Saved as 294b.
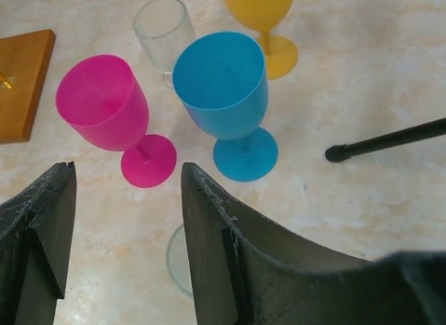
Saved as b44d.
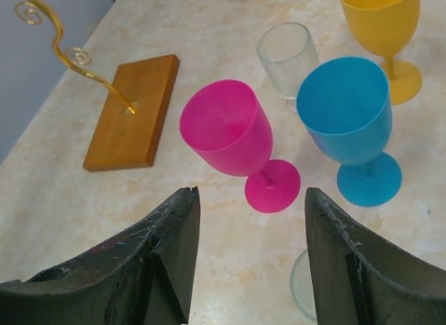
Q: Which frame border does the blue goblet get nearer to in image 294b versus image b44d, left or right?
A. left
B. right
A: A
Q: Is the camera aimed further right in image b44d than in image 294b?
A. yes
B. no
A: B
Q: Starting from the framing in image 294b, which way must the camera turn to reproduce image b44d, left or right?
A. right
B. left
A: B
